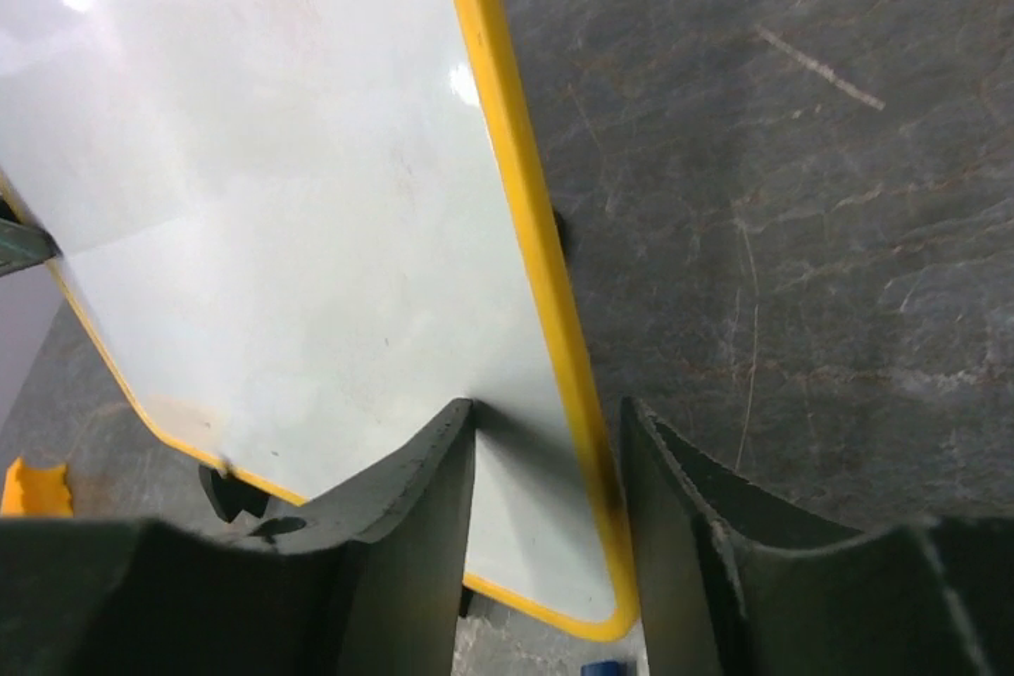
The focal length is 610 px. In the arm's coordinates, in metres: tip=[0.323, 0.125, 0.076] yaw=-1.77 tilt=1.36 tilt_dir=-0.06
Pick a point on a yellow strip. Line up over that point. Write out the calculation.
Yellow strip: pixel (559, 320)
Spot straight below the gripper: (550, 410)
Offset right in the picture ≈ 0.022 m
Offset up in the picture ≈ 0.006 m
Picture right, in the arm's axes = (cos(yaw), sin(yaw)) = (cos(-1.77), sin(-1.77)) = (-0.198, -0.980)
Picture up, in the arm's axes = (-sin(yaw), cos(yaw)) = (0.980, -0.198)
Move = offset right · picture right + offset up · picture up = 0.022 · (-0.198, -0.980) + 0.006 · (0.980, -0.198) = (0.002, -0.023) m
New position = tip + move = (0.323, 0.125) + (0.002, -0.023) = (0.325, 0.102) m
Distance to move = √(0.002² + (-0.023)²) = 0.023 m
Lined up to begin with (within 0.02 m)? 0.023 ≥ 0.02, so no
